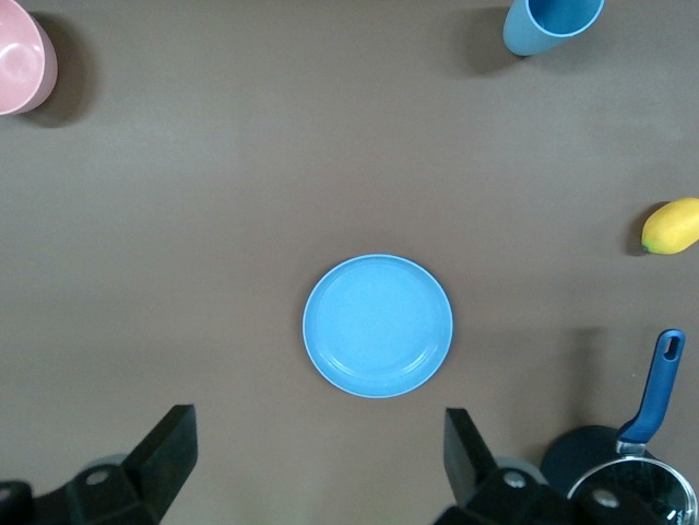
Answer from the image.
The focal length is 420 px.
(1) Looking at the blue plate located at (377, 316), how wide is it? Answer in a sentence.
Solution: In reality, the blue plate located at (377, 316) is 20.0 cm wide.
